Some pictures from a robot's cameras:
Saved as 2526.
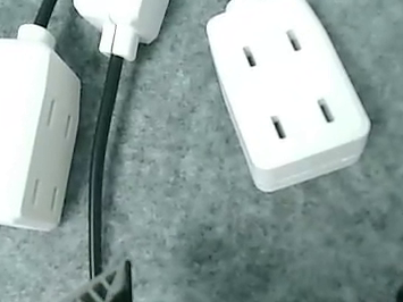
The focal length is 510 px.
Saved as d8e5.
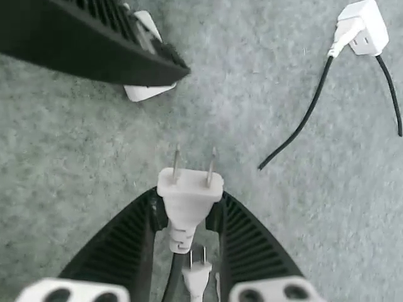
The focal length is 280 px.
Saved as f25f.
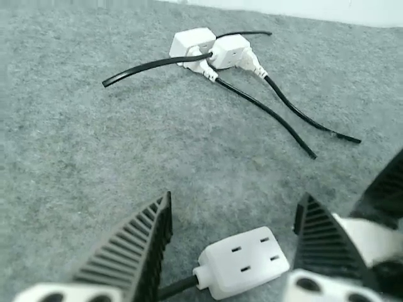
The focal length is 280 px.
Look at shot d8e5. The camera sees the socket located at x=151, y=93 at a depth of 7.2 inches.
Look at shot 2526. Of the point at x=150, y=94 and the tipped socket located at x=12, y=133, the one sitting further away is the point at x=150, y=94.
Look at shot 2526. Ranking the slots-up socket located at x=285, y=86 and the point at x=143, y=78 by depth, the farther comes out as the point at x=143, y=78.
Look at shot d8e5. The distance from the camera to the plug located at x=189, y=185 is 4.2 inches.
